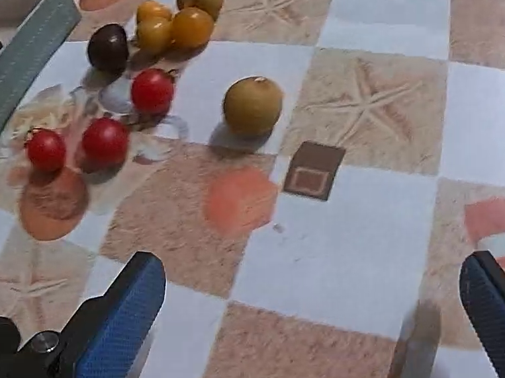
[request] open gripper how much for the lone brownish fruit? Report lengths in centimetres.
[reply] 2.5 cm.
[request] Tell me how far into the scene the lone brownish fruit sits, measured from the camera. Report lengths in centimetres.
[reply] 16.0 cm.
